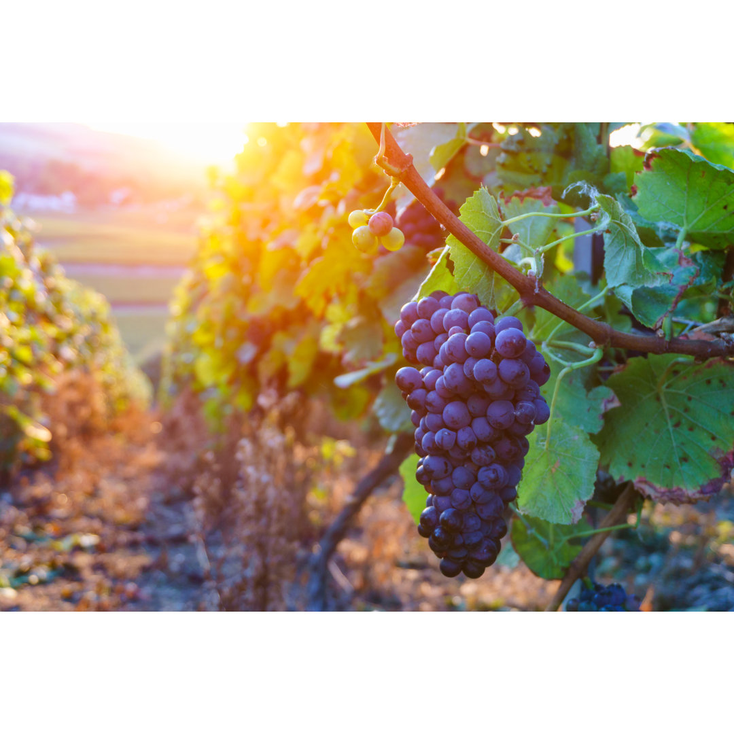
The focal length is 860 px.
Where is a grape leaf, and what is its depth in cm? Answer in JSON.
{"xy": [467, 259], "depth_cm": 46.3}
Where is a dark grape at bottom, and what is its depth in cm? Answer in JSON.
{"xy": [467, 421], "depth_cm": 45.6}
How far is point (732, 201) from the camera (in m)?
0.55
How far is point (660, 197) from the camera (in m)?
0.57
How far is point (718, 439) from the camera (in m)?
0.59
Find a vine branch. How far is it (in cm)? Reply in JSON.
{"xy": [346, 518], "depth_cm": 127.6}
